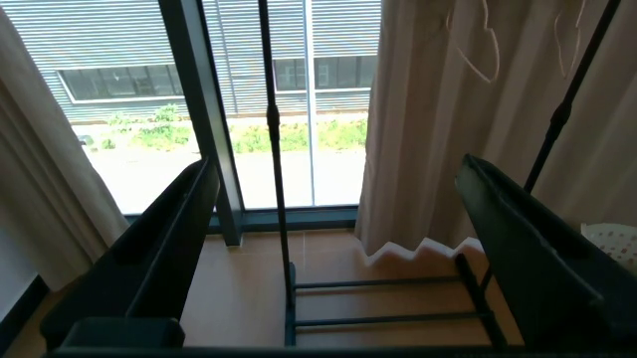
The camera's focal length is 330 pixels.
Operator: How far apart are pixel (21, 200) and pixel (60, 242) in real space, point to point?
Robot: approximately 215 millimeters
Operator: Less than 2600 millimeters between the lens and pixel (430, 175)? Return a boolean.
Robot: true
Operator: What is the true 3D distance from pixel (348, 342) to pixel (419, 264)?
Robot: approximately 473 millimeters
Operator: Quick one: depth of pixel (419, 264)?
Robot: approximately 1405 millimeters
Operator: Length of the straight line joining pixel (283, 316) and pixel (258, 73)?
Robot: approximately 937 millimeters
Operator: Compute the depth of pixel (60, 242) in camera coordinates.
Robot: approximately 1281 millimeters
